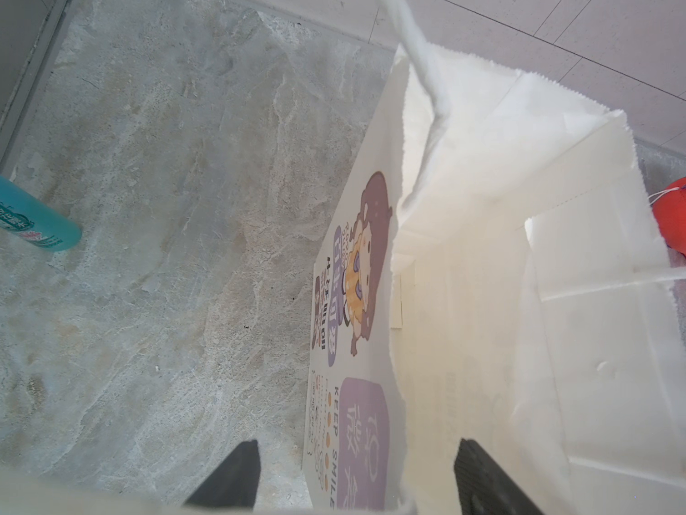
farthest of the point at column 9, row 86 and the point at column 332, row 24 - the point at column 332, row 24
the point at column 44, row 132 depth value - 345 mm
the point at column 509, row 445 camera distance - 194 mm
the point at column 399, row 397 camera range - 94 mm
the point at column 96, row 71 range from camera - 376 mm
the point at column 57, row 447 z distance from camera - 271 mm
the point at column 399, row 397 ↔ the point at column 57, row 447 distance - 341 mm
